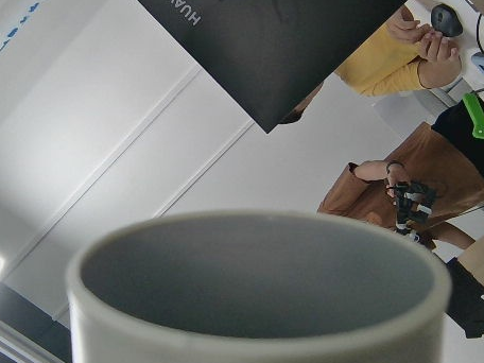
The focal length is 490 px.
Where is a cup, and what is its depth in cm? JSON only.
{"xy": [211, 308], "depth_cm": 14.8}
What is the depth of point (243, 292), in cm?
14.9
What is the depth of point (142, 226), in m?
0.139
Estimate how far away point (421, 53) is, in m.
1.215
